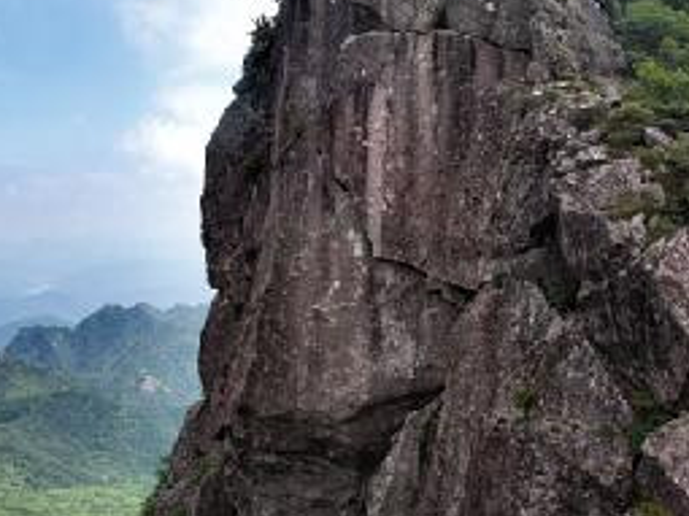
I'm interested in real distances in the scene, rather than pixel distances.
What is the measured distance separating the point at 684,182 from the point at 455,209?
7.56m

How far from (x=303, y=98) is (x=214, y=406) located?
16.1 metres

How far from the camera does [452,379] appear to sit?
24.2 metres

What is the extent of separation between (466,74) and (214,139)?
1508 centimetres

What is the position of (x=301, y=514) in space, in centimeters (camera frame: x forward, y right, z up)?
(2851, -152, -900)

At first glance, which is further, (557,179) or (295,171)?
(295,171)

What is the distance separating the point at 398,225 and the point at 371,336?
149 inches

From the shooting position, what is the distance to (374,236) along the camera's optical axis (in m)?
27.6

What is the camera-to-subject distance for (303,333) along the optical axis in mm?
27811

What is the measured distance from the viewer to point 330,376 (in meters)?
27.2

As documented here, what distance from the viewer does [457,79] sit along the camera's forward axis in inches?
1094

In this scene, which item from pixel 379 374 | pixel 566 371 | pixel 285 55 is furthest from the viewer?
pixel 285 55

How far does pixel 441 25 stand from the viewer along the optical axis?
29065 millimetres

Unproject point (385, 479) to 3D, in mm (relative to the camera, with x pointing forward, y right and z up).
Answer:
(25030, 1230, -6791)

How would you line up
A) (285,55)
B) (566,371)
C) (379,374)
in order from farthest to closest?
(285,55)
(379,374)
(566,371)

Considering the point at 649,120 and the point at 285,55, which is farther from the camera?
the point at 285,55

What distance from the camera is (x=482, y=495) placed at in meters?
21.4

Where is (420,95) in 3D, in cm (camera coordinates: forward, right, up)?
(2796, 253, 544)

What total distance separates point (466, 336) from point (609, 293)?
15.6 feet

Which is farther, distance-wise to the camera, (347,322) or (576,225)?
(347,322)

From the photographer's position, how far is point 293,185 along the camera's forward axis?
29.9 metres

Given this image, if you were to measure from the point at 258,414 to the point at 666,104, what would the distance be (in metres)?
16.6

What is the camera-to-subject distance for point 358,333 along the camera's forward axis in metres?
27.2
